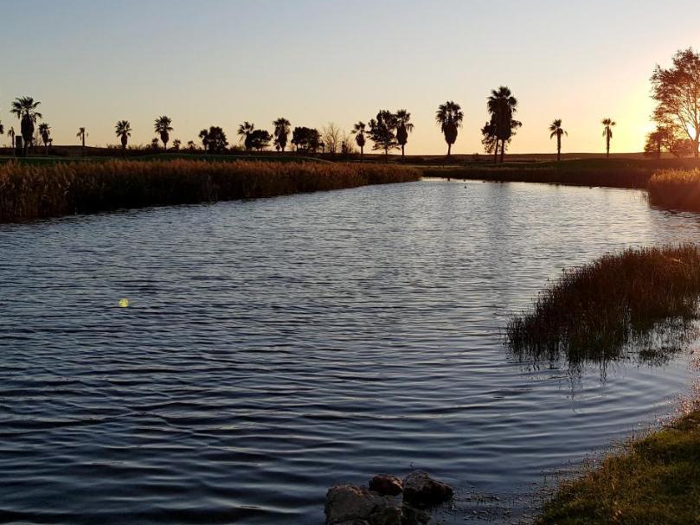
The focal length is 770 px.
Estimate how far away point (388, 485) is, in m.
7.164
